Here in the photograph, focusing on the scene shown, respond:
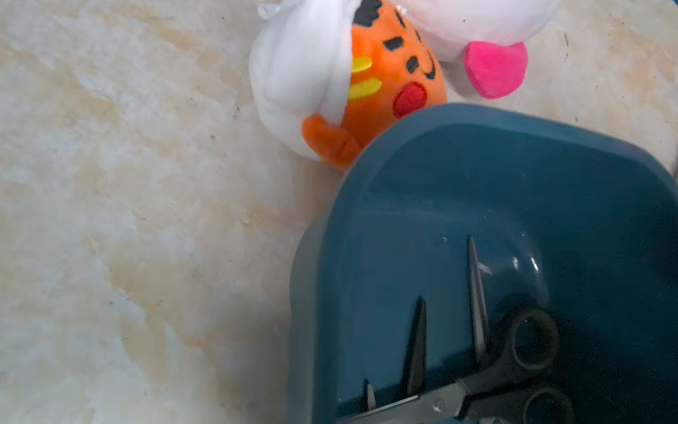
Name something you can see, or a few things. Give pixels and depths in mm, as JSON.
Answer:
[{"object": "storage box", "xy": [604, 237], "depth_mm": 156}]

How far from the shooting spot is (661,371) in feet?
0.459

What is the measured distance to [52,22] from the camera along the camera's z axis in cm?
16.6

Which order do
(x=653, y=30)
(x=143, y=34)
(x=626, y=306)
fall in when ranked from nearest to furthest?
(x=626, y=306), (x=143, y=34), (x=653, y=30)

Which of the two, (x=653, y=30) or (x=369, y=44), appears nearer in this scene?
(x=369, y=44)

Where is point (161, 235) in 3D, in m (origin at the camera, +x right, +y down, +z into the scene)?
(-0.079, 0.010, 0.155)

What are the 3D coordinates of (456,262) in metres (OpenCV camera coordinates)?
(0.054, 0.023, 0.168)

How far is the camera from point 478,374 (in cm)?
15.2

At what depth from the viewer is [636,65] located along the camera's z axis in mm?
322

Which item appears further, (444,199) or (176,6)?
(176,6)

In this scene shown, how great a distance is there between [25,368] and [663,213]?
245 mm

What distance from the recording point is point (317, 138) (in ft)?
0.536

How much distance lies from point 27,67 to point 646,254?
0.269 metres

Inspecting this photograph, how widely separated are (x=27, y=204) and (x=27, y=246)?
0.054 feet

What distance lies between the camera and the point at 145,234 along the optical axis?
6.03 inches

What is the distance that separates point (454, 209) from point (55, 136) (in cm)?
17.8

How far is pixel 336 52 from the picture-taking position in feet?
0.498

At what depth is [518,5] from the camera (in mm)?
183
